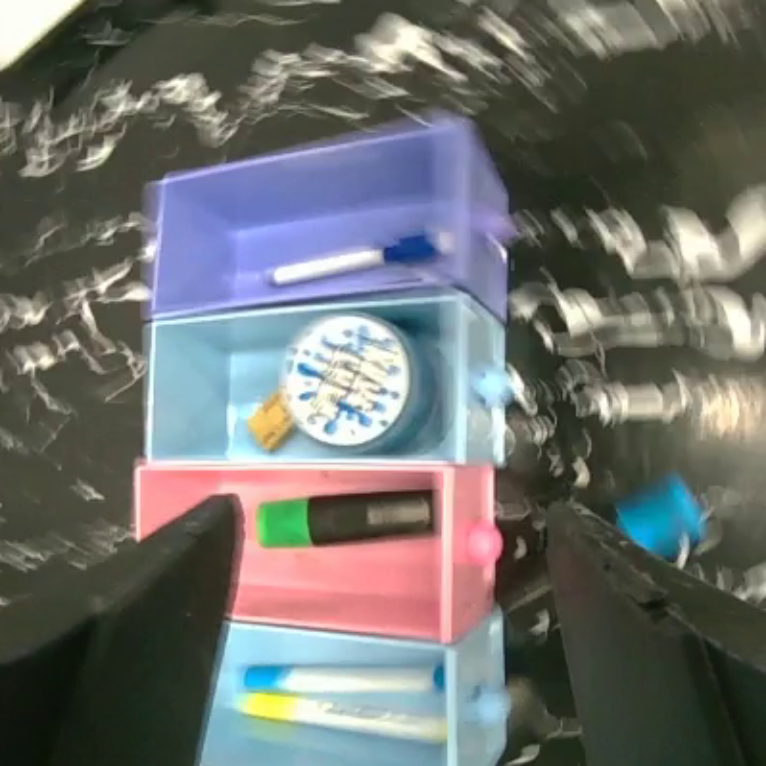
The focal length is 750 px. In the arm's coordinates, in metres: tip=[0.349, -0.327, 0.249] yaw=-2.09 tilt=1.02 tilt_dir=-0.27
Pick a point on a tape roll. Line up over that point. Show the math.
Tape roll: at (346, 384)
Going straight down, the gripper lands at: (573, 513)
Gap right in the image ≈ -0.089 m
Gap up in the image ≈ 0.056 m
Image right, in the arm's axes = (cos(yaw), sin(yaw)) = (cos(-2.09), sin(-2.09)) = (-0.496, -0.868)
Image up, in the arm's axes = (-sin(yaw), cos(yaw)) = (0.868, -0.496)
Move = gap right * image right + gap up * image up = -0.089 * (-0.496, -0.868) + 0.056 * (0.868, -0.496) = (0.093, 0.049) m
Target = tip + move = (0.349, -0.327) + (0.093, 0.049) = (0.442, -0.278) m
Distance to move = sqrt(0.093^2 + 0.049^2) = 0.105 m
Lined up to begin with (within 0.02 m)? 0.105 >= 0.02, so no
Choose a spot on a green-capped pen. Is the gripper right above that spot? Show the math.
Green-capped pen: at (315, 521)
Going straight down, the gripper lands at: (573, 513)
Gap right in the image ≈ -0.130 m
Gap up in the image ≈ -0.006 m
Image right, in the arm's axes = (cos(yaw), sin(yaw)) = (cos(-2.09), sin(-2.09)) = (-0.496, -0.868)
Image up, in the arm's axes = (-sin(yaw), cos(yaw)) = (0.868, -0.496)
Move = gap right * image right + gap up * image up = -0.130 * (-0.496, -0.868) + (-0.006) * (0.868, -0.496) = (0.059, 0.116) m
Target = tip + move = (0.349, -0.327) + (0.059, 0.116) = (0.408, -0.211) m
Distance to move = sqrt(0.059^2 + 0.116^2) = 0.130 m
Lined up (within 0.02 m)? 0.130 >= 0.02, so no
